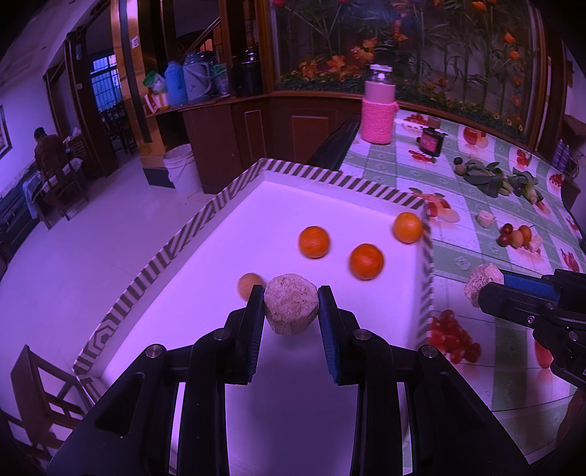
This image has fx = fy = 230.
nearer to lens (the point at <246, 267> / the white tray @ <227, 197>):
the point at <246, 267>
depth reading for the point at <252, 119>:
125.2 centimeters
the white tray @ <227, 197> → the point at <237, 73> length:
129.4 centimeters
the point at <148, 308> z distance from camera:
17.1 centimeters
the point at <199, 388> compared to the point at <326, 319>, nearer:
the point at <199, 388>
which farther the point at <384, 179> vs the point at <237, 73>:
the point at <237, 73>
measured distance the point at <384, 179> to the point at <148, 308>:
37.2 centimeters
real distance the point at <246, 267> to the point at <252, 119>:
131.2 centimeters
